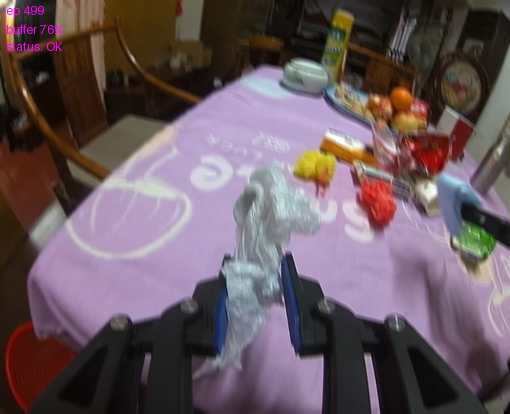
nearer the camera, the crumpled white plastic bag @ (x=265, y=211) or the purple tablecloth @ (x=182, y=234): the crumpled white plastic bag
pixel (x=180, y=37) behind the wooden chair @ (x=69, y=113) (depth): 129.1 cm
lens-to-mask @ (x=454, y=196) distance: 16.0 cm
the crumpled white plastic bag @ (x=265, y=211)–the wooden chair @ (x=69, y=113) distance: 93.9 cm
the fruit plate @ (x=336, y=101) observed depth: 54.5 cm
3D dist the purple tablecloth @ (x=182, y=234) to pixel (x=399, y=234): 26.8 cm
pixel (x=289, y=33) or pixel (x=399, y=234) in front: pixel (x=399, y=234)
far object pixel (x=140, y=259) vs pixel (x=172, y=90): pixel (x=172, y=90)
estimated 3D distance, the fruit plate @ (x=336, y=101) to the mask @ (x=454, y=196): 47.2 cm
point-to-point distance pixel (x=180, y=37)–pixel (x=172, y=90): 178.9 cm
